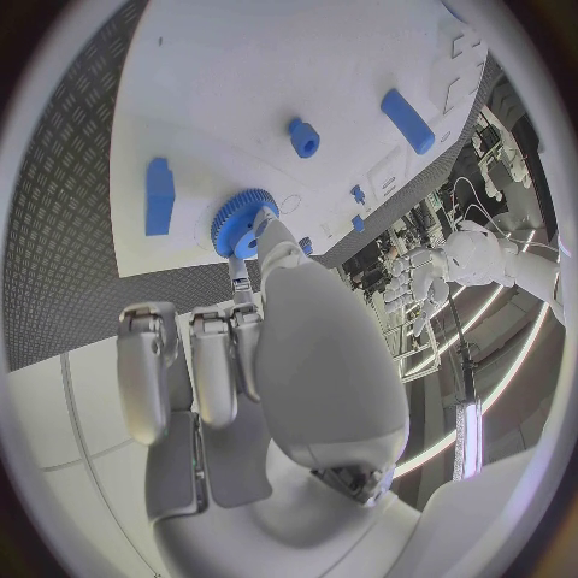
> How far is the surface at column 237, row 163 from the surface at column 240, row 228?
3.9 centimeters
> Say which is nearer to the lens: the gear near column 246, row 219 or the blue block near column 159, row 196.
The blue block
> need distance the blue block near column 159, row 196 to the gear near column 246, row 219
6.8 centimeters
> depth from camera for the surface at column 240, row 228
11.3 centimeters
